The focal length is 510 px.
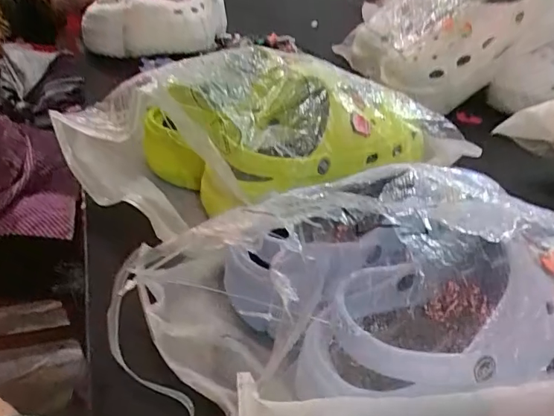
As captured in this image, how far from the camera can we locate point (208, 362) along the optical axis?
0.352 metres

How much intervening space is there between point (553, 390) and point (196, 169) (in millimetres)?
353

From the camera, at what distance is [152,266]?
380 millimetres

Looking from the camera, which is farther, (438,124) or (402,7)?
(402,7)

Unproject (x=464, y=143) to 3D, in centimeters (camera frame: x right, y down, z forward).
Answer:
(20.1, -6.9, 54.1)

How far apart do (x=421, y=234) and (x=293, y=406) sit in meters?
0.114

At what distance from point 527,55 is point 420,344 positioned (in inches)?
22.00

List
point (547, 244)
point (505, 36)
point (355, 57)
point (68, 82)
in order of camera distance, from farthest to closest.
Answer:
point (68, 82)
point (355, 57)
point (505, 36)
point (547, 244)

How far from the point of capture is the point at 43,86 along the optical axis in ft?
4.488

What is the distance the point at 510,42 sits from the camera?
2.156ft

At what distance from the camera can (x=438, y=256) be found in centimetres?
25.2

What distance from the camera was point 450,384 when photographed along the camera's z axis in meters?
0.286

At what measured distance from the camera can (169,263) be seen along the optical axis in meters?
0.382

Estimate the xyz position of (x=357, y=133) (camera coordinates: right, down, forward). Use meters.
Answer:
(0.076, -0.071, 0.481)

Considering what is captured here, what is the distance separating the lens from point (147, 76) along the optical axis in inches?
16.68

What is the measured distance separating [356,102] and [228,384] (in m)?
0.288

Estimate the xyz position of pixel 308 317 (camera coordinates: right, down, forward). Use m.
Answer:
(0.016, 0.054, 0.251)

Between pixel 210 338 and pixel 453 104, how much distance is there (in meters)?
0.517

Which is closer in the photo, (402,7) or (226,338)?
(226,338)

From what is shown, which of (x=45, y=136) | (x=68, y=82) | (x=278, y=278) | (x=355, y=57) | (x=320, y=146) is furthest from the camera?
(x=68, y=82)

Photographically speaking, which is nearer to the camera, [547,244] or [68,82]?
[547,244]

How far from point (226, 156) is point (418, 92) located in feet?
1.207

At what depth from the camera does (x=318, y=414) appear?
27.4 centimetres
